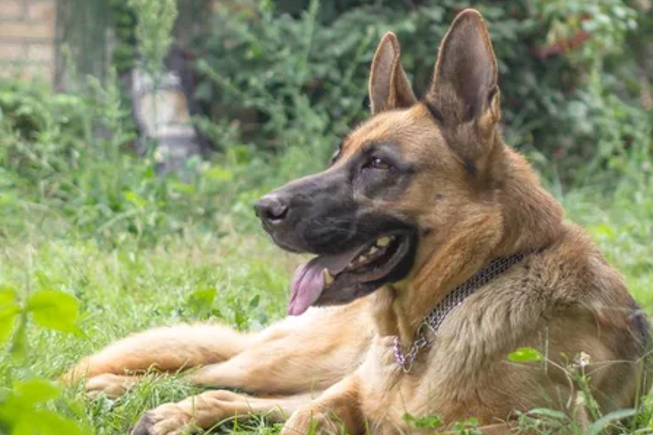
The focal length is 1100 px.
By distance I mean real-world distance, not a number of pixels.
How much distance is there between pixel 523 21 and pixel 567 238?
5.94 metres

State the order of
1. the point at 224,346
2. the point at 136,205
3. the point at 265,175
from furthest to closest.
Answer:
1. the point at 265,175
2. the point at 136,205
3. the point at 224,346

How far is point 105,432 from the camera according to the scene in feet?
10.9

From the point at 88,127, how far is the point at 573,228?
360cm

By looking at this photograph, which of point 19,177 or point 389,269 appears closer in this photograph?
point 389,269

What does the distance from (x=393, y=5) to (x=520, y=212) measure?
5.89 metres

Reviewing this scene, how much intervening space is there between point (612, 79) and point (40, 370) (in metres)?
7.35

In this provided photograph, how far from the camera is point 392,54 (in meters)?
3.69

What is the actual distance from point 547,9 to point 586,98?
114 cm

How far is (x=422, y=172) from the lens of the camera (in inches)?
129

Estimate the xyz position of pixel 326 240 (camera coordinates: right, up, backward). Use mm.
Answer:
(0, -66, -3215)

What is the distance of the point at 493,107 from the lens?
327cm

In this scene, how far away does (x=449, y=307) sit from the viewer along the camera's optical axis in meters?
3.22

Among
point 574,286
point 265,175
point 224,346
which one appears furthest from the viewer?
point 265,175

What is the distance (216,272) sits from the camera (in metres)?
5.24

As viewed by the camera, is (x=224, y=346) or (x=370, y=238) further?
(x=224, y=346)

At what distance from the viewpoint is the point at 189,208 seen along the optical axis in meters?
6.41

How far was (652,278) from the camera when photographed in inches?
230

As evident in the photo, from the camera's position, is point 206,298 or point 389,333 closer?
point 389,333

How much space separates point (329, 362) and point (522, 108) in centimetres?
551

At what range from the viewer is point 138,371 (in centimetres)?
382

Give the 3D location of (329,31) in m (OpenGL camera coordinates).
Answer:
(0.02, 1.43, -8.45)

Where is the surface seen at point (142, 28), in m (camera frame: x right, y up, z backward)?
(-1.05, 1.08, -6.28)
